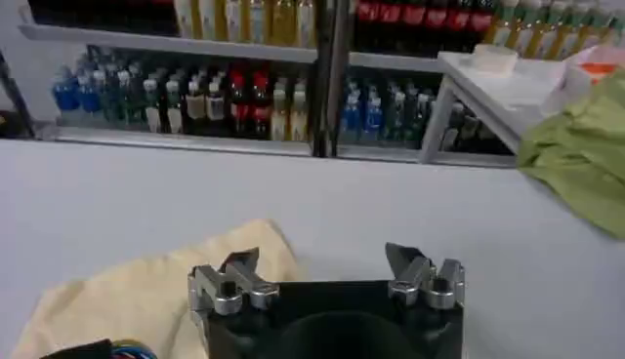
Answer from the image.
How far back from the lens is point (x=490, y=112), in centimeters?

65.8 cm.

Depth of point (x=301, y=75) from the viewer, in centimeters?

122.2 cm.

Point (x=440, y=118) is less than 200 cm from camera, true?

Yes.

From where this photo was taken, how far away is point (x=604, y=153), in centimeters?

40.6 cm.

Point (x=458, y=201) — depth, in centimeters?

33.4 cm.

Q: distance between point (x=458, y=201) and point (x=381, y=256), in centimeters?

12.4 cm.

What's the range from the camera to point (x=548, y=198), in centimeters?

35.3 cm.

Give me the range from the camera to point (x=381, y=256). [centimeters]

26.4 cm.

